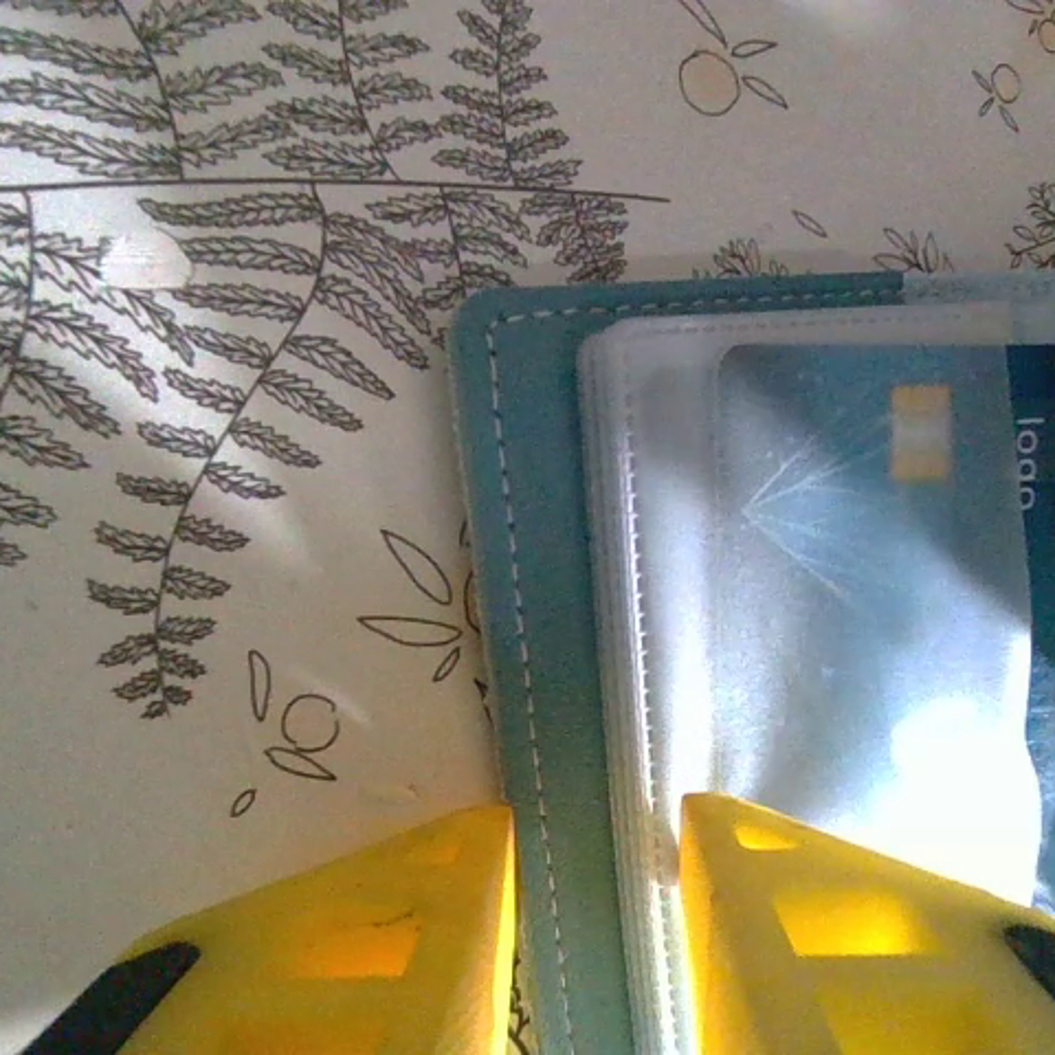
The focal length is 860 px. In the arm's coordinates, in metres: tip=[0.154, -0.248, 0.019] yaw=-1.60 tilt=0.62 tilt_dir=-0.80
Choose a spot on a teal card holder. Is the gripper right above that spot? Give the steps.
Teal card holder: pixel (532, 552)
Where the gripper would land: (587, 834)
Offset right in the picture ≈ -0.006 m
Offset up in the picture ≈ 0.032 m
Picture right, in the arm's axes = (cos(yaw), sin(yaw)) = (cos(-1.60), sin(-1.60)) = (-0.029, -1.000)
Picture up, in the arm's axes = (-sin(yaw), cos(yaw)) = (1.000, -0.029)
Move = offset right × picture right + offset up × picture up = -0.006 × (-0.029, -1.000) + 0.032 × (1.000, -0.029) = (0.032, 0.005) m
Target = tip + move = (0.154, -0.248) + (0.032, 0.005) = (0.186, -0.243) m
Length of the move = √(0.032² + 0.005²) = 0.032 m
Lined up (within 0.02 m)? 0.032 ≥ 0.02, so no
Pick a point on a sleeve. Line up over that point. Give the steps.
Sleeve: pixel (904, 530)
Where the gripper would land: (587, 834)
Offset right in the picture ≈ 0.042 m
Offset up in the picture ≈ 0.032 m
Picture right, in the arm's axes = (cos(yaw), sin(yaw)) = (cos(-1.60), sin(-1.60)) = (-0.029, -1.000)
Picture up, in the arm's axes = (-sin(yaw), cos(yaw)) = (1.000, -0.029)
Move = offset right × picture right + offset up × picture up = 0.042 × (-0.029, -1.000) + 0.032 × (1.000, -0.029) = (0.031, -0.043) m
Target = tip + move = (0.154, -0.248) + (0.031, -0.043) = (0.185, -0.291) m
Length of the move = √(0.031² + (-0.043)²) = 0.053 m
Already lined up (within 0.02 m)? 0.053 ≥ 0.02, so no
